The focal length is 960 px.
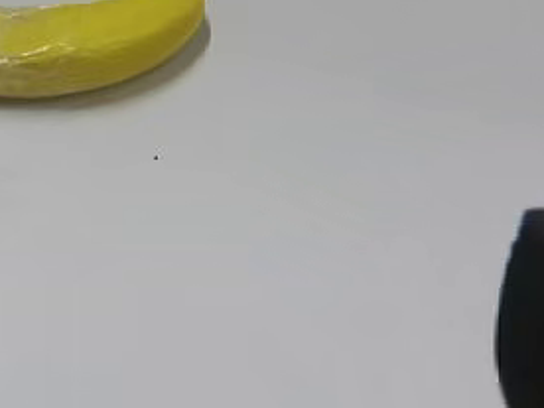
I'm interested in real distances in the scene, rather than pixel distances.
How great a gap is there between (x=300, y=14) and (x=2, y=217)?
173mm

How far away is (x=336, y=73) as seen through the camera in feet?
1.473

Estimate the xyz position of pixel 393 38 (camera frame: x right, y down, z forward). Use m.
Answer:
(0.059, -0.080, 0.463)

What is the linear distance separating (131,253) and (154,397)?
0.060m

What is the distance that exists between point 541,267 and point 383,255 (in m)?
0.291

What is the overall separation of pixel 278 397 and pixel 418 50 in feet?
0.610

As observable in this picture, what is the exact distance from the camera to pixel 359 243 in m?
0.401

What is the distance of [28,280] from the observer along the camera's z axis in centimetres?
38.1

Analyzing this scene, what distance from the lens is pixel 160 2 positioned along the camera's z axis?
1.365 ft

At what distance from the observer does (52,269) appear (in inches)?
15.12

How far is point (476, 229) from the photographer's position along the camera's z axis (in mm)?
409

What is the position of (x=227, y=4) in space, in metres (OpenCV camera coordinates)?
(-0.022, -0.097, 0.466)

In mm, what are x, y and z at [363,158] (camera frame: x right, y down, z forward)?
(40, -20, 425)

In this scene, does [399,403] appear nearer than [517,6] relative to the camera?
Yes

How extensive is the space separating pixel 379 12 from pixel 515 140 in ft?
0.306

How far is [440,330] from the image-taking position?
0.384 meters

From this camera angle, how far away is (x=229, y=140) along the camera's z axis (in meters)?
0.424

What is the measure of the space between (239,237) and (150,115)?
7.2 cm

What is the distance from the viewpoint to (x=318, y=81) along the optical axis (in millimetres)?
445
